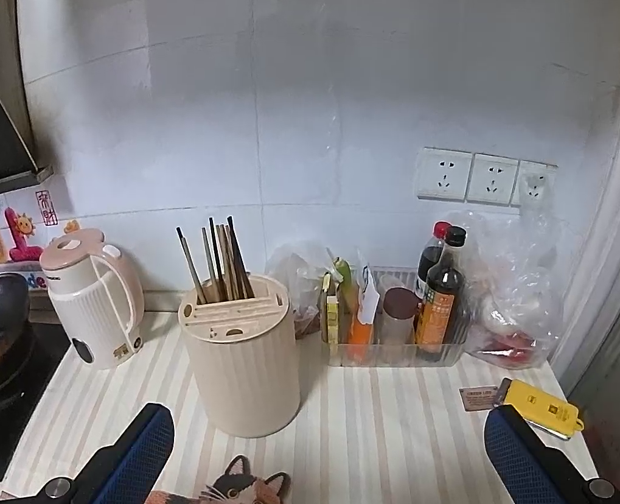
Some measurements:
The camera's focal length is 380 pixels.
Looking through the camera, the point at (439, 136) is about 57 cm away.
The distance from the point at (243, 441) to the point at (58, 468) is 33 cm.
The distance separating the point at (460, 473) and the point at (419, 292) is roughly 33 cm.
The point at (222, 14) sits 48 cm from the camera.
The depth of the point at (419, 292) exceeds that of the point at (58, 468) by 23 cm.
In camera coordinates, the point at (243, 441) has a depth of 50 cm.
Seen from the camera, the point at (460, 473) lies at a depth of 44 cm.
The point at (419, 458) lies at roughly 47 cm from the camera.
